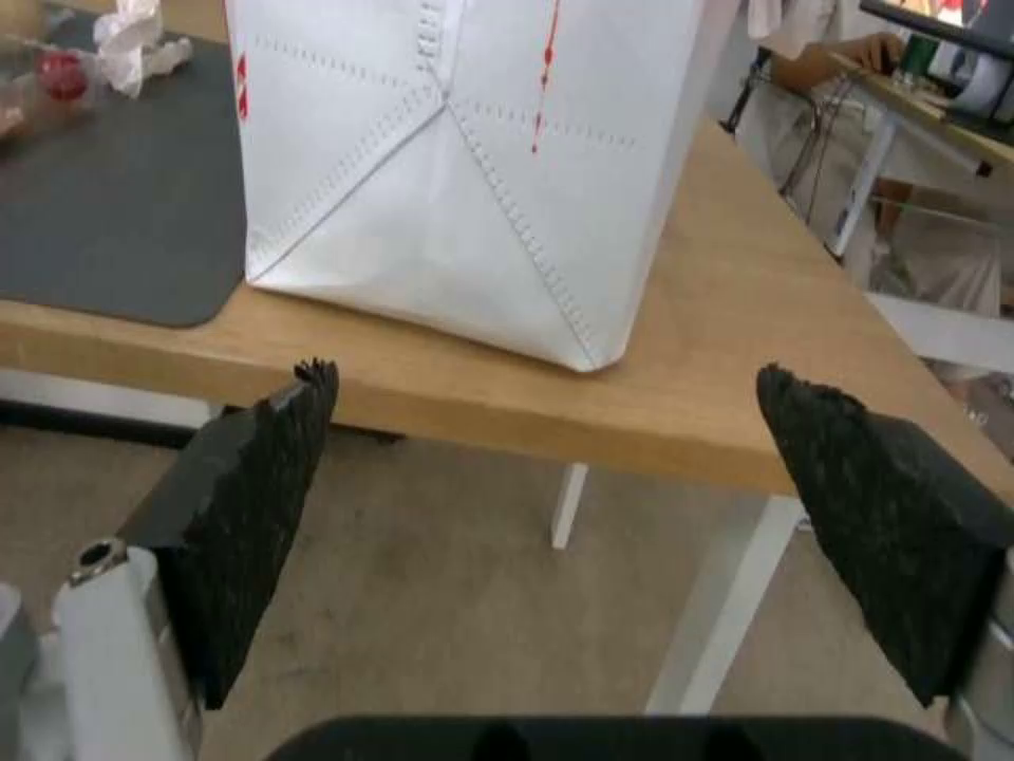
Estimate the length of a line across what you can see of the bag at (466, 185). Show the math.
Physical span ≈ 21.5 cm
Edges: (245, 185), (675, 185)
Span in pixels = 675 - 245 = 430 px
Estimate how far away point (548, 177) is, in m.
0.230
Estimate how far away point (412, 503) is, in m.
1.205
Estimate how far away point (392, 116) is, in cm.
22.9
